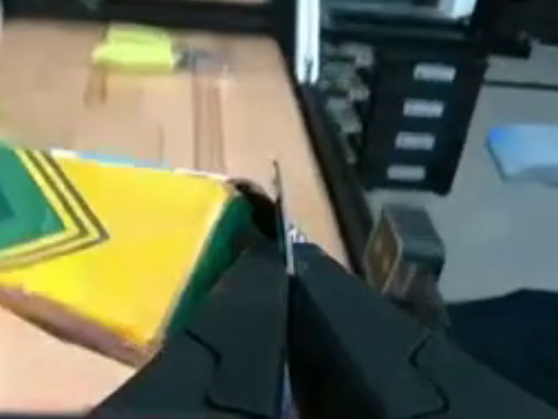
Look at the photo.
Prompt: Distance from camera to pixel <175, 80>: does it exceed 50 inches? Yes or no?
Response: no

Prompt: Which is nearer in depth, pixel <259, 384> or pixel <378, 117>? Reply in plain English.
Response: Pixel <259, 384> is closer.

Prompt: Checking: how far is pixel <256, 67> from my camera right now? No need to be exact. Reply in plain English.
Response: Pixel <256, 67> sits about 29 inches away.

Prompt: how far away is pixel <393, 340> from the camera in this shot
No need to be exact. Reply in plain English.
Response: The depth is 3 inches.

